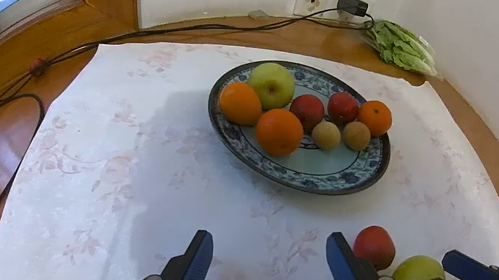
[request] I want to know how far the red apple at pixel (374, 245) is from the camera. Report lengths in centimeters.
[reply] 13.7
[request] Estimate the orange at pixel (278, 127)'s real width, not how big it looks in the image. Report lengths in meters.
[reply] 0.035
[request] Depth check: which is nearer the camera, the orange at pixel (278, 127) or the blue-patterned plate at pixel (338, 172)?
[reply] orange
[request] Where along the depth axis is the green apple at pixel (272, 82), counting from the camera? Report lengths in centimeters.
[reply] 18.6
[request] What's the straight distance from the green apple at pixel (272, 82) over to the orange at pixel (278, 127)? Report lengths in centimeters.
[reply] 4.9
